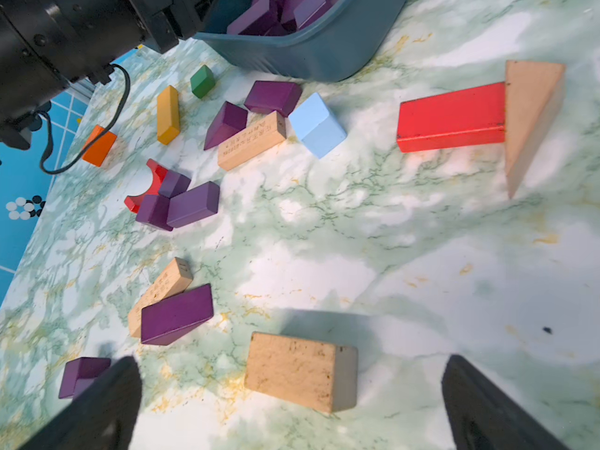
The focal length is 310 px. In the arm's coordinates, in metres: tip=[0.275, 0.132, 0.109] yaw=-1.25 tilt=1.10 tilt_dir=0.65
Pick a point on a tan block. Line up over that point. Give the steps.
Tan block: at (304, 371)
Where the gripper would land: (387, 384)
Error right in the picture ≈ -0.034 m
Error up in the picture ≈ 0.006 m
Picture right, in the arm's axes = (cos(yaw), sin(yaw)) = (cos(-1.25), sin(-1.25)) = (0.315, -0.949)
Picture up, in the arm's axes = (-sin(yaw), cos(yaw)) = (0.949, 0.315)
Move = error right · picture right + error up · picture up = -0.034 · (0.315, -0.949) + 0.006 · (0.949, 0.315) = (-0.005, 0.034) m
New position = tip + move = (0.275, 0.132) + (-0.005, 0.034) = (0.270, 0.166) m
Length of the move = √((-0.005)² + 0.034²) = 0.034 m
Already lined up (within 0.02 m)? 0.034 ≥ 0.02, so no
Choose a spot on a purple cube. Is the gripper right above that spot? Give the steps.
Purple cube: at (179, 313)
Where the gripper would land: (387, 384)
Error right in the picture ≈ -0.163 m
Error up in the picture ≈ 0.050 m
Picture right, in the arm's axes = (cos(yaw), sin(yaw)) = (cos(-1.25), sin(-1.25)) = (0.315, -0.949)
Picture up, in the arm's axes = (-sin(yaw), cos(yaw)) = (0.949, 0.315)
Move = error right · picture right + error up · picture up = -0.163 · (0.315, -0.949) + 0.050 · (0.949, 0.315) = (-0.004, 0.170) m
New position = tip + move = (0.275, 0.132) + (-0.004, 0.170) = (0.271, 0.302) m
Length of the move = √((-0.004)² + 0.170²) = 0.170 m
Lined up (within 0.02 m)? 0.170 ≥ 0.02, so no
